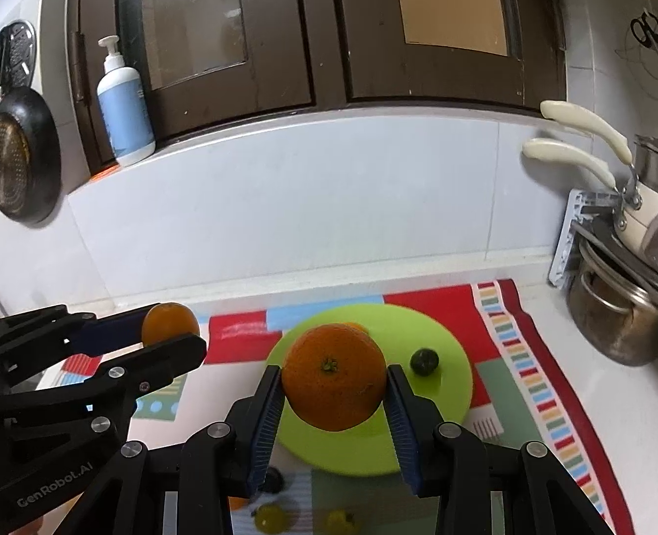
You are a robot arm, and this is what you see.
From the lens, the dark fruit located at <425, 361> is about 11 inches away.
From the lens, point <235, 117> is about 14 inches away.
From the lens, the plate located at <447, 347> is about 12 inches away.
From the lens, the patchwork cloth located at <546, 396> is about 10 inches away.
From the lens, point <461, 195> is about 14 inches away.
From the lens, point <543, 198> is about 14 inches away.
